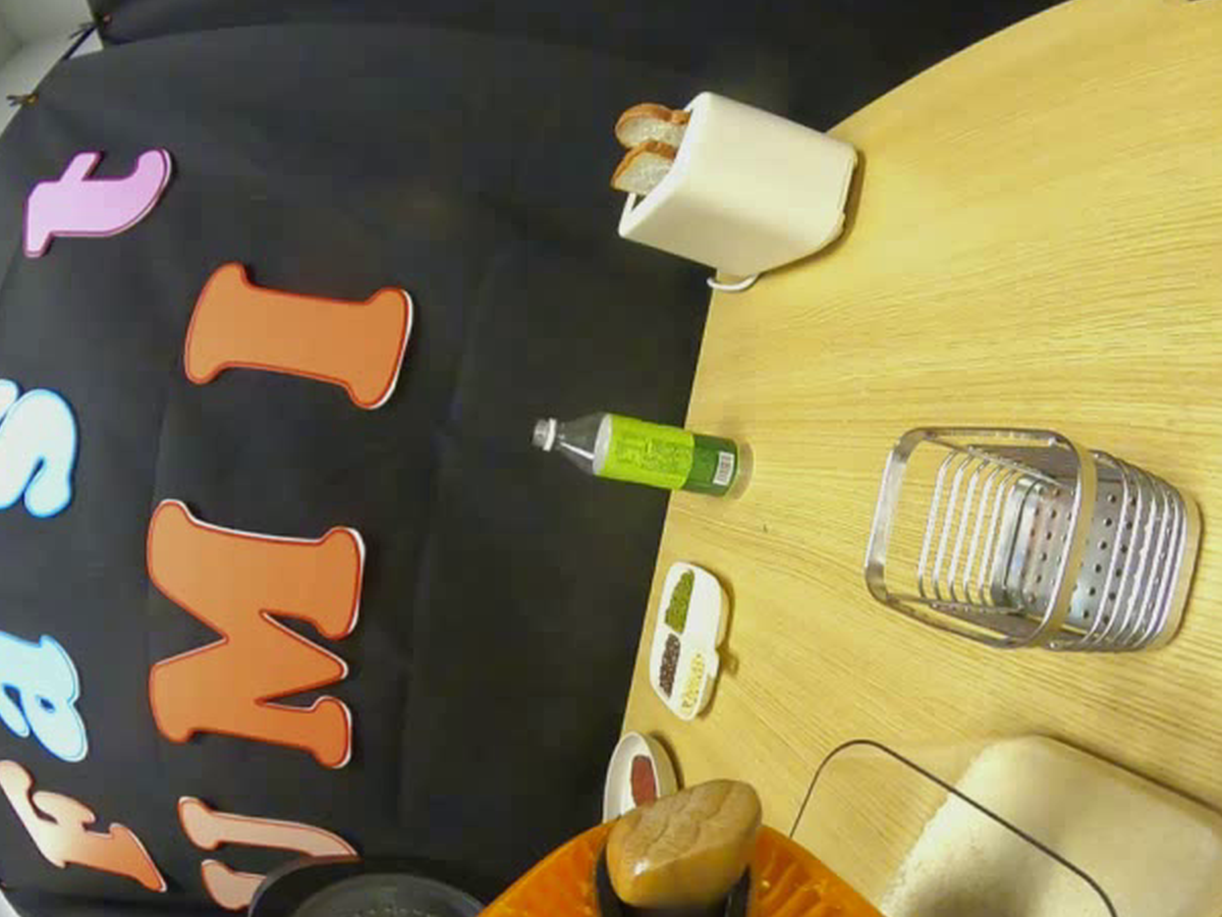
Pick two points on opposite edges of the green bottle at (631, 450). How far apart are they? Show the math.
True span ≈ 19.2 cm
Endpoints: (535, 434), (738, 468)
Apparent span = √((738 - 535)² + (468 - 434)²) = 206 px
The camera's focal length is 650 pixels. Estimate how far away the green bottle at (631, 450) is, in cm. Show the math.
Distance from the camera = focal length · true span / apparent span = 650 · 19.2 / 206 = 60.6 cm
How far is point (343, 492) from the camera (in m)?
0.738
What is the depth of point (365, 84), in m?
0.611
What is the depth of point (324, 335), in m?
0.690
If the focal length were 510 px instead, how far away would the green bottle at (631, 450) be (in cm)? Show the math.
Distance from the camera = focal length · true span / apparent span = 510 · 19.2 / 206 = 47.5 cm
